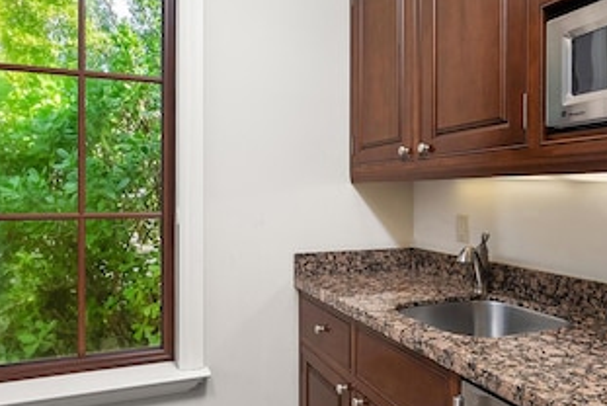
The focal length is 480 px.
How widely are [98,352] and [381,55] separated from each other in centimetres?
159

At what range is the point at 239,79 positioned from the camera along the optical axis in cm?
192

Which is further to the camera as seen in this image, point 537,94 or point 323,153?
point 323,153

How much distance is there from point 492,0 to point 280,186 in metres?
1.05

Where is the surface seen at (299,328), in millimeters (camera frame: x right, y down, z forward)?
(-21, 533, 2051)

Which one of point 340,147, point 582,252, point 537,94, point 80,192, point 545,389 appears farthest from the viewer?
point 340,147

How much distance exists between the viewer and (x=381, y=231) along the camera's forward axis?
2239 mm

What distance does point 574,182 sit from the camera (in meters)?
1.53

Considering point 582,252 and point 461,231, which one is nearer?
point 582,252

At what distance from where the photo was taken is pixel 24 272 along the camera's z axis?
1.73 metres

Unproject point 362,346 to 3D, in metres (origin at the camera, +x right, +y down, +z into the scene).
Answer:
(0.18, 0.45, 1.53)

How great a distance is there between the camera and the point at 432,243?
217cm

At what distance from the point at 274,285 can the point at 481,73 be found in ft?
3.77

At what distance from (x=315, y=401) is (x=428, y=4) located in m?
1.52

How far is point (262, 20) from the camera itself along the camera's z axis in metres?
1.96

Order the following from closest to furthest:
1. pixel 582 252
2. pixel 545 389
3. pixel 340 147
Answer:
pixel 545 389 < pixel 582 252 < pixel 340 147

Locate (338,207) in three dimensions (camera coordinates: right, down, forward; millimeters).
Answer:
(152, 19, 2138)

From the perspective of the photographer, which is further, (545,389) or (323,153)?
(323,153)

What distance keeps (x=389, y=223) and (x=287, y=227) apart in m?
0.52

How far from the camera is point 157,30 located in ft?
6.27

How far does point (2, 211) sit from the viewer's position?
1699mm

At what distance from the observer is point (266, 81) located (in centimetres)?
198

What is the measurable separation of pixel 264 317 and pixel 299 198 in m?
0.52
